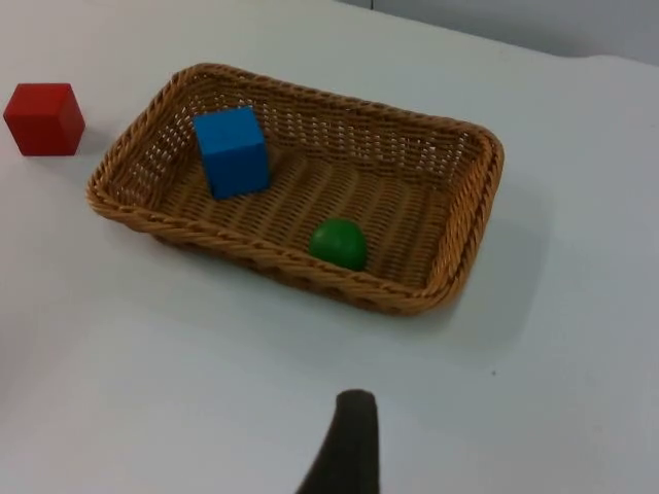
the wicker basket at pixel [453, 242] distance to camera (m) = 0.458
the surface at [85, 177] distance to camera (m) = 0.571
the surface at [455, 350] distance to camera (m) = 0.451
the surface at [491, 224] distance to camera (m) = 0.532
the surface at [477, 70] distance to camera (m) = 0.681
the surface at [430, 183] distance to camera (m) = 0.543
